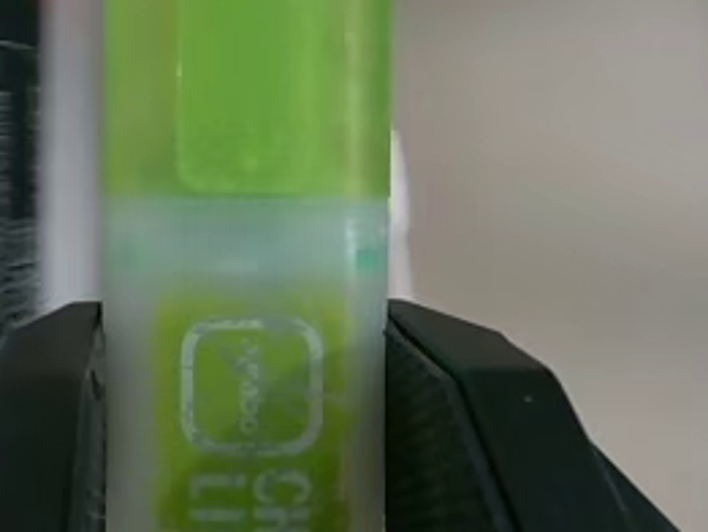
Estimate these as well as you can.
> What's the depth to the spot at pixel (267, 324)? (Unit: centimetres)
roughly 8.7 cm
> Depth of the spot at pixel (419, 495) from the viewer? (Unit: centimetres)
roughly 8.2 cm
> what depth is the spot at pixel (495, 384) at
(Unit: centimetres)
roughly 7.8 cm
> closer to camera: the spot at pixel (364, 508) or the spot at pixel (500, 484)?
the spot at pixel (500, 484)
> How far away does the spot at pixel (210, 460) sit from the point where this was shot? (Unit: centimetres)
roughly 8.6 cm
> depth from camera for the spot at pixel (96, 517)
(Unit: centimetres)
roughly 7.2 cm
